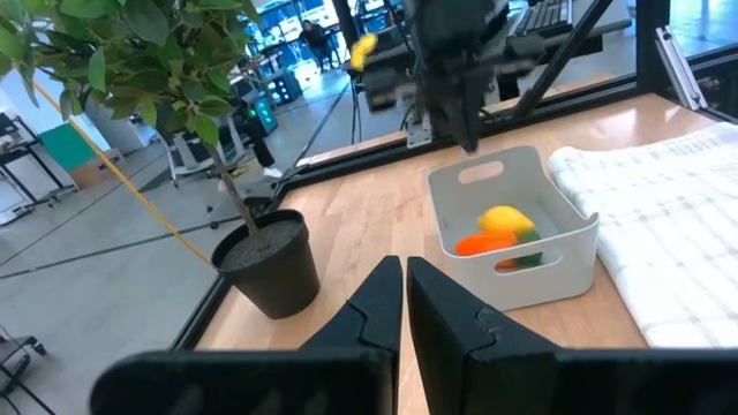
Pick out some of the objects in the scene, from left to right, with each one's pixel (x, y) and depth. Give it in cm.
1. cardboard box: [91, 173]; 533.6 cm
2. potted plant: [125, 57]; 31.2 cm
3. orange toy carrot: [484, 241]; 40.6 cm
4. yellow toy lemon: [501, 218]; 42.6 cm
5. gray plastic basket: [567, 243]; 30.8 cm
6. white checkered cloth: [668, 210]; 37.4 cm

